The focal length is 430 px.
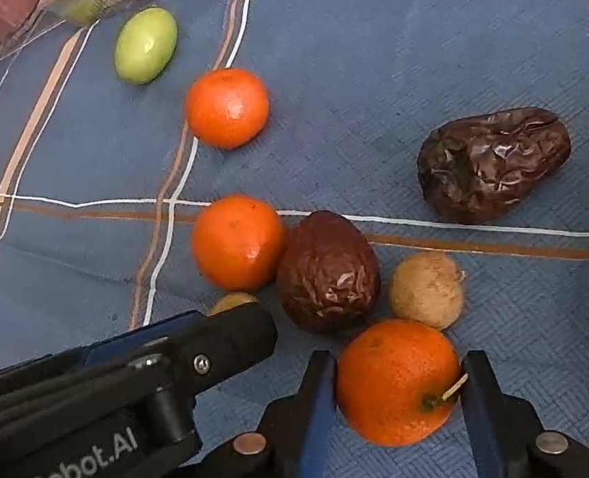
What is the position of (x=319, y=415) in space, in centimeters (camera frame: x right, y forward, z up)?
(0.4, 9.3, -4.0)

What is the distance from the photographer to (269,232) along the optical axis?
153 mm

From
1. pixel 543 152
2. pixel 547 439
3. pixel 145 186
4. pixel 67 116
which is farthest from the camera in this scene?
pixel 67 116

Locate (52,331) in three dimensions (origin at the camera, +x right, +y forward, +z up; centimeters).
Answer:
(-14.8, 22.3, -5.2)

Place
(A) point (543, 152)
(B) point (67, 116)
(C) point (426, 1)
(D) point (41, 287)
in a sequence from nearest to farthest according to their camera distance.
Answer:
(A) point (543, 152), (C) point (426, 1), (D) point (41, 287), (B) point (67, 116)

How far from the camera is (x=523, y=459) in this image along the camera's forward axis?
0.065m

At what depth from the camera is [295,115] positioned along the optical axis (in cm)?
19.1

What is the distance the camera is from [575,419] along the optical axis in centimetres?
10.6

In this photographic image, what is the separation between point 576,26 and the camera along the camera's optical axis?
5.58 inches

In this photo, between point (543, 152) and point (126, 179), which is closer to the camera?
point (543, 152)

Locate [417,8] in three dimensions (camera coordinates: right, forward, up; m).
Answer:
(0.054, 0.182, 0.114)

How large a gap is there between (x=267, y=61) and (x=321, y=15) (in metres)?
0.039

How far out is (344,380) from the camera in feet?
0.375

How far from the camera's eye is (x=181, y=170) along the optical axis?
21.2cm

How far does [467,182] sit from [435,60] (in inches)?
3.07

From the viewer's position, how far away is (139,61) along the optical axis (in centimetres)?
23.8

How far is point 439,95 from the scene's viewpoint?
16.2 centimetres

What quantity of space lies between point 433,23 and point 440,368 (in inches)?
6.12

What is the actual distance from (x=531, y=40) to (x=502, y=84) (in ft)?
0.094

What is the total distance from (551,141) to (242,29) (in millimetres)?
186

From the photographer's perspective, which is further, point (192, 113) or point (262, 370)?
point (192, 113)

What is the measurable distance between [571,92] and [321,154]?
0.352ft

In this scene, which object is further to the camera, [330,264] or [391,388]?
[330,264]
